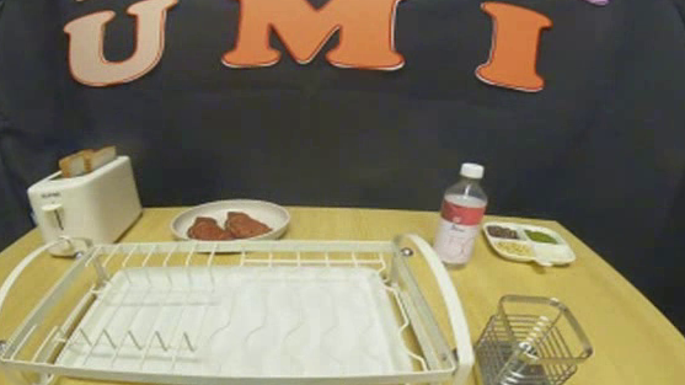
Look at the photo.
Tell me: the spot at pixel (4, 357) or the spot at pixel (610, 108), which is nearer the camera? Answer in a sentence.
The spot at pixel (4, 357) sits closer.
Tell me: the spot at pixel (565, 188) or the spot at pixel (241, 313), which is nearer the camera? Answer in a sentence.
The spot at pixel (241, 313) sits closer.
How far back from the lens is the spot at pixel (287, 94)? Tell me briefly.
30.4 inches or so.
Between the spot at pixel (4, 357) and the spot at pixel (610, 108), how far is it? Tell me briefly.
Estimated: 44.5 inches.
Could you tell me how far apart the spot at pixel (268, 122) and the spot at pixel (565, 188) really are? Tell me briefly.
Roughly 26.2 inches in a straight line.
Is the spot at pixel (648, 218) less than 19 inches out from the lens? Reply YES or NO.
NO
